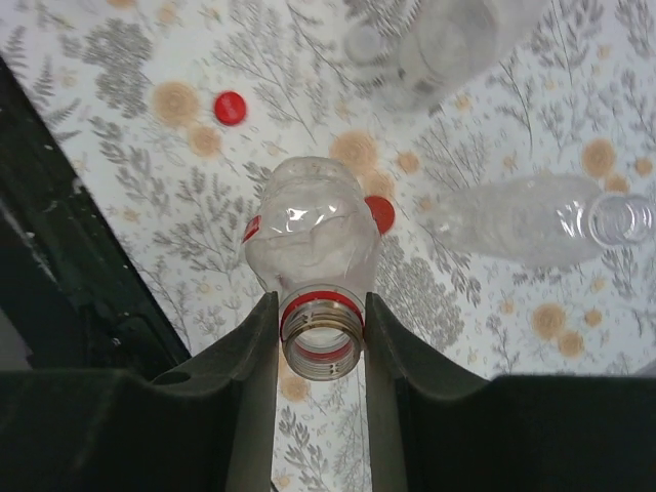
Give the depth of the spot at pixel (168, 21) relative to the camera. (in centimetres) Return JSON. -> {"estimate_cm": 35.9}
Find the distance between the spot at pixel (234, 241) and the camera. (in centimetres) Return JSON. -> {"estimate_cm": 38.9}
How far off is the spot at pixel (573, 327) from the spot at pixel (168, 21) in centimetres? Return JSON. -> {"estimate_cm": 51.7}
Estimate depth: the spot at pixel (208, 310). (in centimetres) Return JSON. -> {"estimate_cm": 39.4}
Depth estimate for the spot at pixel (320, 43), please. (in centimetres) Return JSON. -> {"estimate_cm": 37.8}
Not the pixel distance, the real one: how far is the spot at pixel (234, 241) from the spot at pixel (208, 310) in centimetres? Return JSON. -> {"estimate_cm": 7.2}
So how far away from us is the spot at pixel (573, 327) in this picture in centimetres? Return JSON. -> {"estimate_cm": 44.4}
